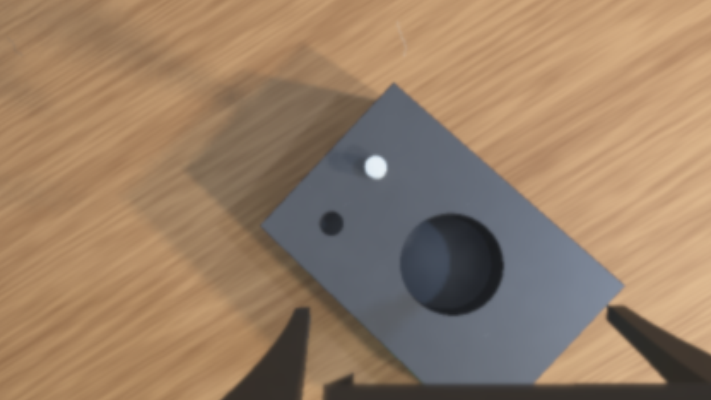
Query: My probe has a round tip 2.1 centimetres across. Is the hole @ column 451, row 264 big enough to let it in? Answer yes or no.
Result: yes
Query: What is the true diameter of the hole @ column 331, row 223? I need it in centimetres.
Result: 1.0
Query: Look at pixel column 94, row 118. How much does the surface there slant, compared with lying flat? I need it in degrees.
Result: 0
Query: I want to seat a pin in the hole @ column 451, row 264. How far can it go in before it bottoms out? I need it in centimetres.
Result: 2.7
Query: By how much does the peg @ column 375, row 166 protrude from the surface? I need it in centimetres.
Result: 0.7
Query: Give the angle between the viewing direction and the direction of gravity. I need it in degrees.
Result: 5
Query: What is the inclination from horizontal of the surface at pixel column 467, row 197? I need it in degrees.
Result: 0
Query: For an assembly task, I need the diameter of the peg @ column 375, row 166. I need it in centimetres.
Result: 0.8
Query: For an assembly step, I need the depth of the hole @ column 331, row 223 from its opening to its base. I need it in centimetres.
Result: 1.1
